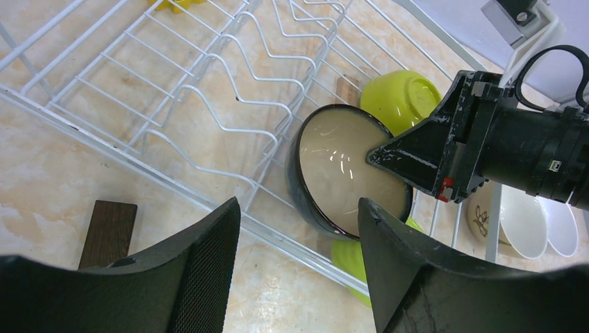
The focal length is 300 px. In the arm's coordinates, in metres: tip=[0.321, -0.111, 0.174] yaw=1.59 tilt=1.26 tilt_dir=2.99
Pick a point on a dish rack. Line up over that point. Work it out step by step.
Dish rack: at (187, 90)
Where the gripper would land: (220, 238)
Gap right in the picture: about -0.049 m
Gap up in the picture: about 0.142 m
Picture right, in the arm's axes = (cos(yaw), sin(yaw)) = (cos(1.59), sin(1.59)) = (-0.019, 1.000)
Picture up, in the arm's axes = (-sin(yaw), cos(yaw)) = (-1.000, -0.019)
Move = gap right * picture right + gap up * picture up = -0.049 * (-0.019, 1.000) + 0.142 * (-1.000, -0.019) = (-0.141, -0.052) m
New position = tip + move = (0.321, -0.111) + (-0.141, -0.052) = (0.180, -0.163) m
Distance to move = sqrt((-0.141)^2 + (-0.052)^2) = 0.150 m
Lined up already (within 0.02 m)? 0.150 >= 0.02, so no
